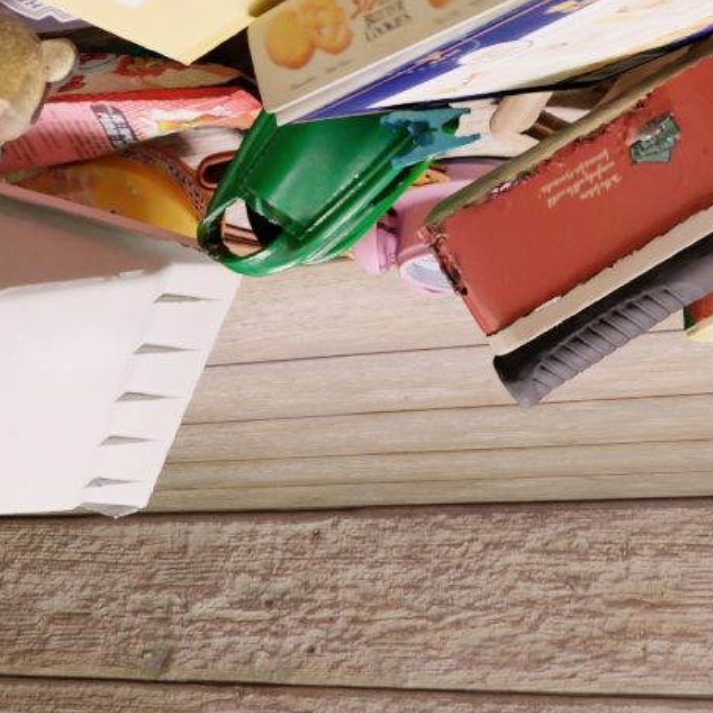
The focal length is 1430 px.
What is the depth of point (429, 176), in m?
0.795
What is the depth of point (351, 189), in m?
0.623
